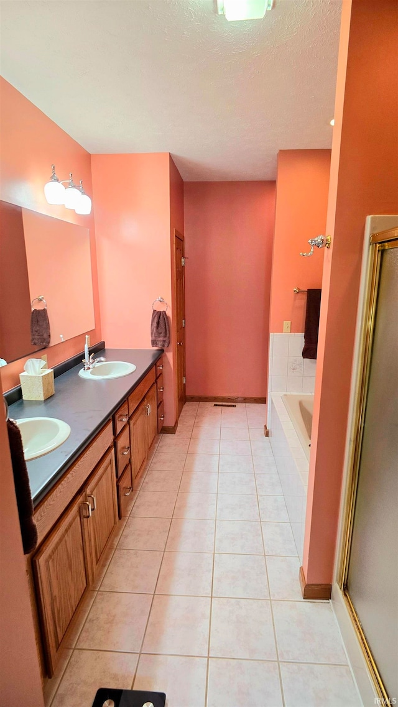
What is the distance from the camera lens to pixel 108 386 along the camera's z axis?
7.14ft

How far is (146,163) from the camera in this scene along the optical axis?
9.44ft

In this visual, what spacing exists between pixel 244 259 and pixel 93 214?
1.65 meters

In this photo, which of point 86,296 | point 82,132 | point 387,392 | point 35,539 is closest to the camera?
point 35,539

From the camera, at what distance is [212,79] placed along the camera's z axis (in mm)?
1777

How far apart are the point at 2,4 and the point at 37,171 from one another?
87 centimetres

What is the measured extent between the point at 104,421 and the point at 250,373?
2629mm

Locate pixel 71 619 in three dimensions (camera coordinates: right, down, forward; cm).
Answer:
(-52, 108, 141)

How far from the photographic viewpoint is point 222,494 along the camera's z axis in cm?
248

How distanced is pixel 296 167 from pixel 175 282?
1.39 meters

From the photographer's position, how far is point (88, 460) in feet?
5.12

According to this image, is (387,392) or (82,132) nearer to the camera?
(387,392)

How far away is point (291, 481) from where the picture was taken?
7.13ft

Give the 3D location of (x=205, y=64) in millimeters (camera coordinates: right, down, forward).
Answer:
(31, -1382, 1656)

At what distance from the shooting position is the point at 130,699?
1.27 m

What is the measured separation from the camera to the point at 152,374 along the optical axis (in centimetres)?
288

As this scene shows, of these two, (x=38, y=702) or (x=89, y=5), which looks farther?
(x=89, y=5)

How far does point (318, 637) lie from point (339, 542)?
40cm

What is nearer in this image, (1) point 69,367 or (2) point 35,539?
(2) point 35,539

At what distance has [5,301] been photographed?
6.10ft

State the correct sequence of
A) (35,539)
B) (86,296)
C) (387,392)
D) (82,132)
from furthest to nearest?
(86,296)
(82,132)
(387,392)
(35,539)

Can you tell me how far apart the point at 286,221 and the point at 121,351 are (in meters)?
1.84

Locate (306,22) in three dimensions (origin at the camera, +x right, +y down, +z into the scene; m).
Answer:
(0.43, -1.34, 1.40)
